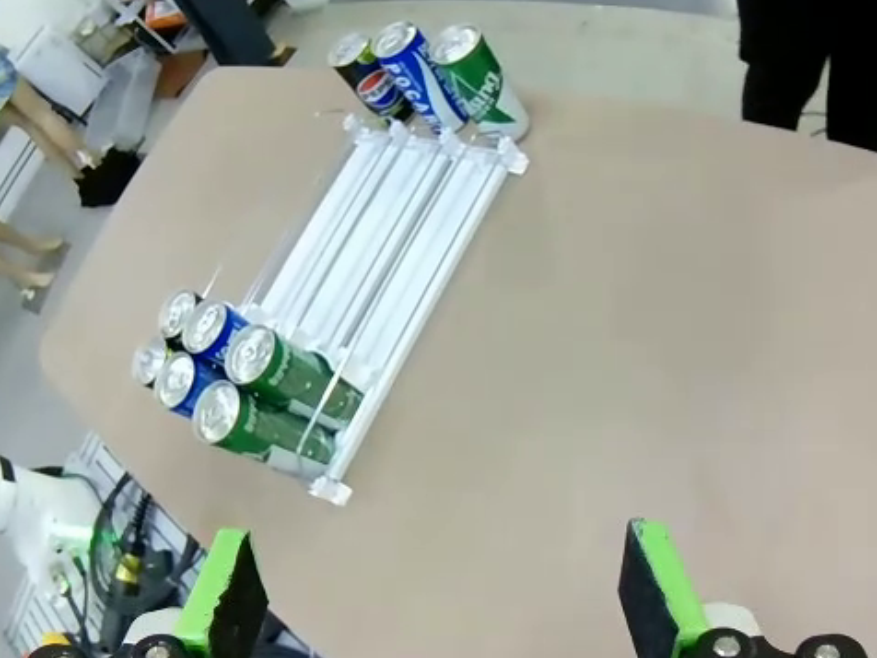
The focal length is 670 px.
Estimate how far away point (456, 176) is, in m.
0.68
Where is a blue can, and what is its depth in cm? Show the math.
Position in the image: (207, 334)
Edge pixels: (195, 358), (227, 306)
Apparent size = sqrt((227 - 195)**2 + (358 - 306)**2) = 61 px
True size ~ 5.2 cm
Distance = focal length * true size / apparent size = 670 * 5.2 / 61 = 57.1 cm
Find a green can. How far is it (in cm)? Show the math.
Position in the image: (268, 367)
Edge pixels: (277, 405), (307, 350)
Apparent size = sqrt((307 - 277)**2 + (405 - 350)**2) = 63 px
True size ~ 5.2 cm
Distance = focal length * true size / apparent size = 670 * 5.2 / 63 = 55.3 cm
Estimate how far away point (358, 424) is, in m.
0.61
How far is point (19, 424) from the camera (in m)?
2.57
